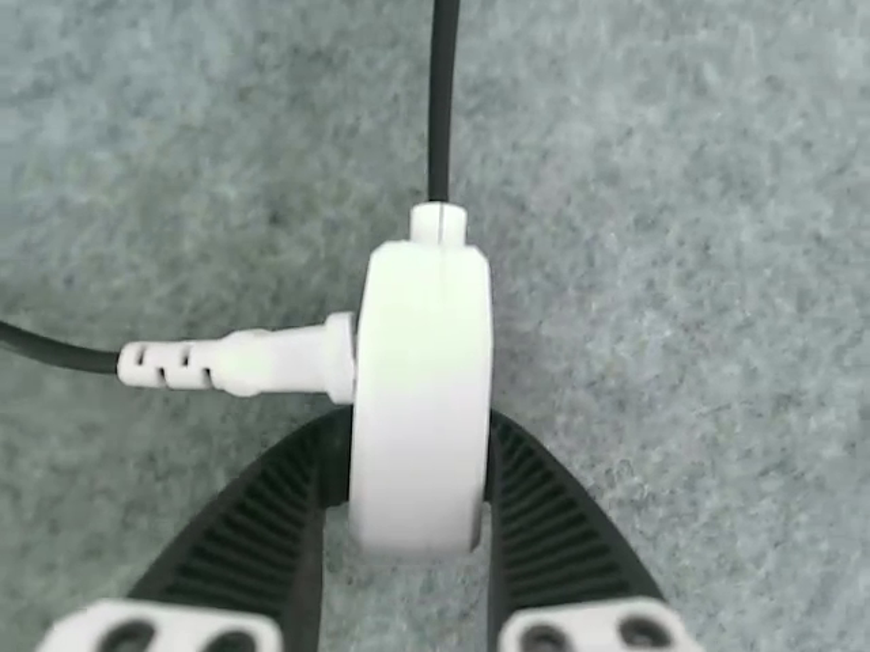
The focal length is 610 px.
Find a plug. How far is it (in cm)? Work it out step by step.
Location: (260, 359)
Edge pixels: (120, 357), (352, 357)
Size in pixels = 352 − 120 = 232 px
True size ≈ 3.6 cm
Distance = focal length × true size / size in pixels = 610 × 3.6 / 232 = 9.5 cm
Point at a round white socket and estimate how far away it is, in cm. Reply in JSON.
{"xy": [423, 394], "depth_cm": 9.4}
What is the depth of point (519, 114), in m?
0.118
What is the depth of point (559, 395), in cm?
12.0
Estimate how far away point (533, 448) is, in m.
0.104
